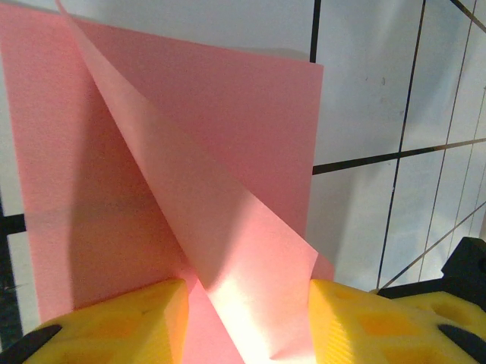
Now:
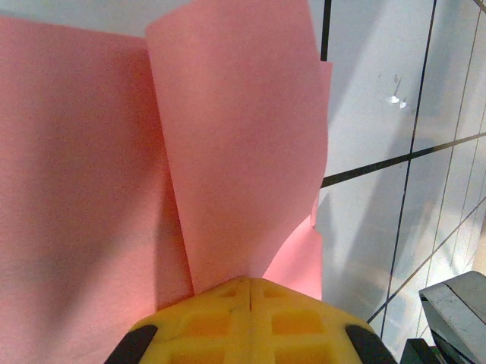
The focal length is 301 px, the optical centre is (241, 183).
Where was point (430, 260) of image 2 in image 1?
[422, 258]
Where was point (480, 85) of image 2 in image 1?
[473, 92]
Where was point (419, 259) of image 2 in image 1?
[411, 256]
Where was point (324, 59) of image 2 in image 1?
[313, 60]
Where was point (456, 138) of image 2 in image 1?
[448, 142]
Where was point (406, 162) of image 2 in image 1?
[395, 160]
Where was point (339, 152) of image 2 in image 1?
[327, 144]
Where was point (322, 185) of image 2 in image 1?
[310, 173]
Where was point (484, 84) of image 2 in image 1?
[478, 91]
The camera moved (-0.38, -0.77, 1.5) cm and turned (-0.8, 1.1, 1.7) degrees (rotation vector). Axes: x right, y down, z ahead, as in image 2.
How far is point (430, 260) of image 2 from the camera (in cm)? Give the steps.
Match in image 1: (422, 258)
Lens distortion: small
Corrected for the turn = (422, 258) rotated by (0.8, -1.1, -1.7) degrees = (416, 248)
Parallax in x = 416 - 430 = -14 px
Pixels from centre = 416 - 241 = 175 px
Depth = (focal length * move right - pixels from centre * move ahead) / parallax = (301 * (-0.38) - 175 * 1.5) / (-14) = (-114.38 - 262.5) / (-14) = -376.88 / (-14) = 26.9 cm
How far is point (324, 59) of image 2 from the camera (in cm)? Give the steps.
Match in image 1: (313, 60)
Lens distortion: small
Corrected for the turn = (313, 60) rotated by (0.8, -1.1, -1.7) degrees = (304, 54)
Parallax in x = 304 - 324 = -20 px
Pixels from centre = 304 - 241 = 63 px
Depth = (focal length * move right - pixels from centre * move ahead) / parallax = (301 * (-0.38) - 63 * 1.5) / (-20) = (-114.38 - 94.5) / (-20) = -208.88 / (-20) = 10.4 cm
